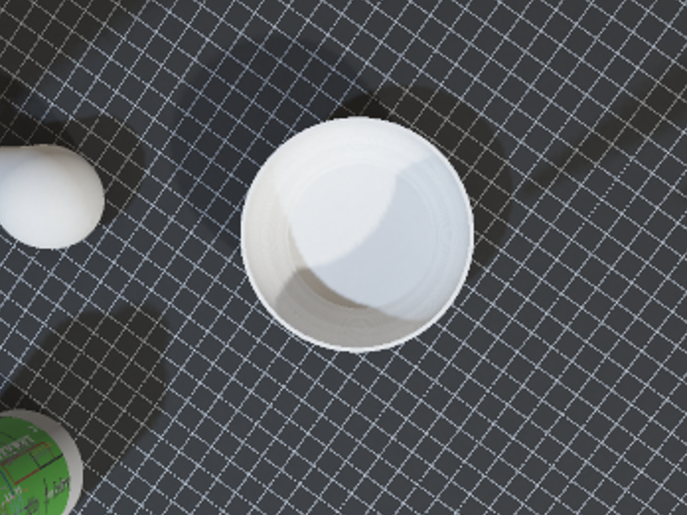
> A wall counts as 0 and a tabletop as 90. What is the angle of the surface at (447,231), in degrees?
40 degrees
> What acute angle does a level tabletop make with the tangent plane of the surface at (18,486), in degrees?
90 degrees
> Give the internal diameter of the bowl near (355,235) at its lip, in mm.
105mm
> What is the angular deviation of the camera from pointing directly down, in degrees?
5 degrees
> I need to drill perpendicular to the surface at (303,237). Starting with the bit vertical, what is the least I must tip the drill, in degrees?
0 degrees
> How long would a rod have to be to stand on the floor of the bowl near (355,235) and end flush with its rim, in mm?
31mm
